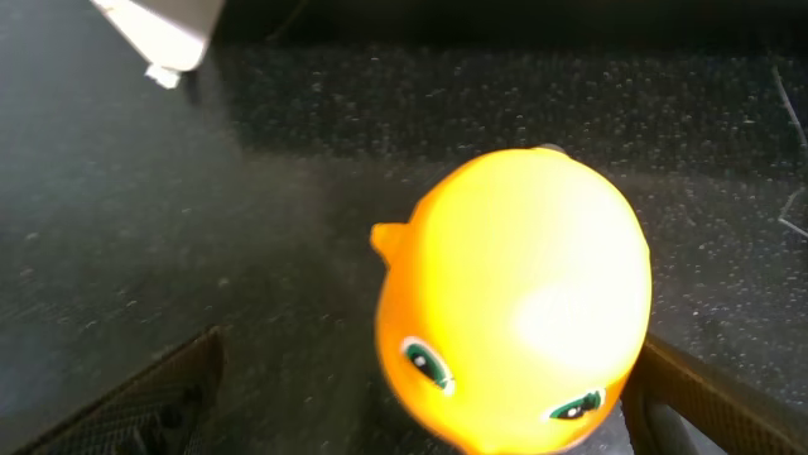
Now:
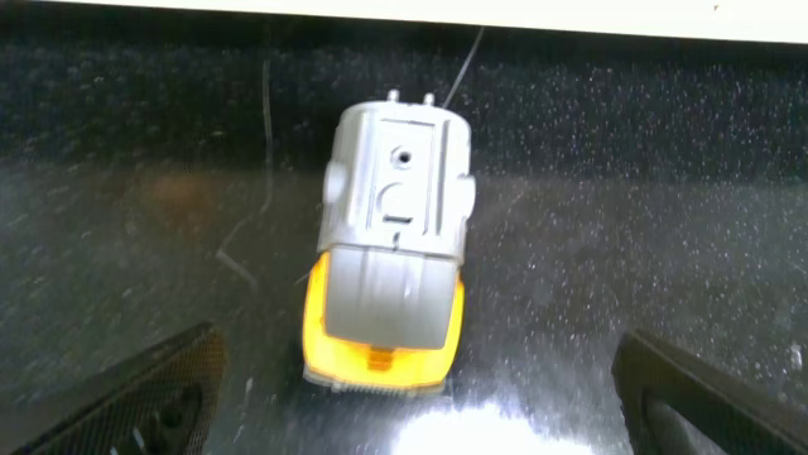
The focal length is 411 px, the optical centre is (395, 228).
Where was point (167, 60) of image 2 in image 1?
[682, 66]
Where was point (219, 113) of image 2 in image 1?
[742, 106]
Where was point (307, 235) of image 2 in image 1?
out of view
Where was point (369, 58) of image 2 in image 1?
out of view
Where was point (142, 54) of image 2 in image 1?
[660, 62]
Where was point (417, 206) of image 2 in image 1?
out of view
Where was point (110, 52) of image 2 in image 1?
[633, 60]
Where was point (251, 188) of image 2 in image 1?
[795, 167]
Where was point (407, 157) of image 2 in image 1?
out of view
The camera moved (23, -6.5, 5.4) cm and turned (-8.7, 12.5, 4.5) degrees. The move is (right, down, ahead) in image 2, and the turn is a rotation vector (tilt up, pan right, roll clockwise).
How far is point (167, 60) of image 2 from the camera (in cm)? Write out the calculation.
Match in image 1: (682, 66)
Lens distortion: small
Without the rotation = (682, 66) rotated by (8.7, -12.5, -4.5) degrees = (565, -5)
Disparity in x = 565 - 167 = 398 px
Pixels from centre = 565 - 395 = 170 px
Depth = (focal length * move right - pixels from centre * move ahead) / disparity = (411 * 23 - 170 * 5.4) / 398 = (9453 - 918) / 398 = 8535 / 398 = 21.4 cm
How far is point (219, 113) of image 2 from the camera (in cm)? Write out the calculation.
Match in image 1: (742, 106)
Lens distortion: small
Without the rotation = (742, 106) rotated by (8.7, -12.5, -4.5) degrees = (614, 35)
Disparity in x = 614 - 219 = 395 px
Pixels from centre = 614 - 395 = 219 px
Depth = (focal length * move right - pixels from centre * move ahead) / disparity = (411 * 23 - 219 * 5.4) / 395 = (9453 - 1182.6) / 395 = 8270.4 / 395 = 20.9 cm
